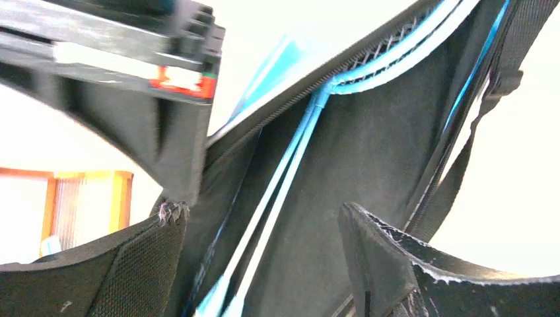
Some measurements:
**Question:** how far in front of the tool tip is the wooden rack at pixel (86, 205), along the approach
A: 12.7 inches
B: 23.9 inches
C: 45.1 inches
D: 6.7 inches
**Answer:** D: 6.7 inches

**Question:** How far left or right should I steer the arm to line up with the wooden rack at pixel (86, 205)?
A: 12.2 inches right
B: 12.2 inches left
**Answer:** B: 12.2 inches left

